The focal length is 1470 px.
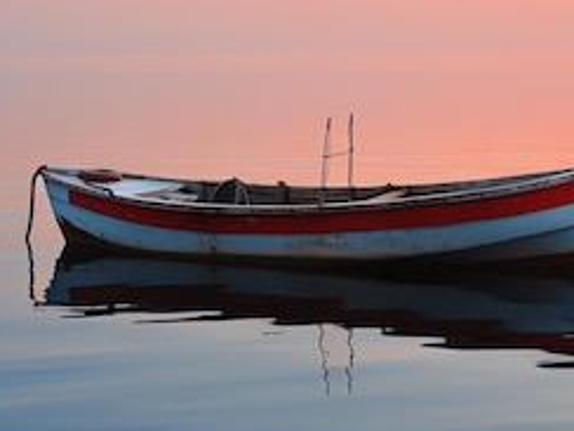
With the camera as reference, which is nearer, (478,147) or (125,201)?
(125,201)

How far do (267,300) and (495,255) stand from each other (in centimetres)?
423

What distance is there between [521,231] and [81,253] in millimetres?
9220

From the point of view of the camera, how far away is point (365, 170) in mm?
47972

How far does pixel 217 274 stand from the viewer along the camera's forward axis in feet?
84.6

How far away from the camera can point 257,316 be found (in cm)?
2169

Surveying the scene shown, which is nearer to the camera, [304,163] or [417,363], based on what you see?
[417,363]

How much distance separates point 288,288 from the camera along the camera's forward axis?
24196 millimetres

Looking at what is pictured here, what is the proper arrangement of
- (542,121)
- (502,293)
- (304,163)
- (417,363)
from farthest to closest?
(542,121)
(304,163)
(502,293)
(417,363)

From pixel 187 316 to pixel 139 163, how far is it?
28.4m

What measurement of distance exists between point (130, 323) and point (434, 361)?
5.01 m

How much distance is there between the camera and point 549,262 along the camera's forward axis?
24809 mm

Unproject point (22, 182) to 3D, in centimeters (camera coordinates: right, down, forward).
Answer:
(-776, -97, 4312)

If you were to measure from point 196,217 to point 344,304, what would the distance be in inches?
177

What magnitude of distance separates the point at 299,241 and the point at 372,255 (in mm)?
1310

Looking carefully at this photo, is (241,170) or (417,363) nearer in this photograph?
(417,363)

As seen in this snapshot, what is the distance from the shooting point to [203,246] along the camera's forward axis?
26331mm

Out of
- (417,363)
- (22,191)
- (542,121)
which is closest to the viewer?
(417,363)

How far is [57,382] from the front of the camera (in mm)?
16949

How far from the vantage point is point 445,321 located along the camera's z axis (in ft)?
69.5

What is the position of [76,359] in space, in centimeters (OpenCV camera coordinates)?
(-263, 179, 1846)

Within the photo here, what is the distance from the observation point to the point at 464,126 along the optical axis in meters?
70.1

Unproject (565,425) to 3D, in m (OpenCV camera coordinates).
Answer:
(2.75, 2.07, 14.67)
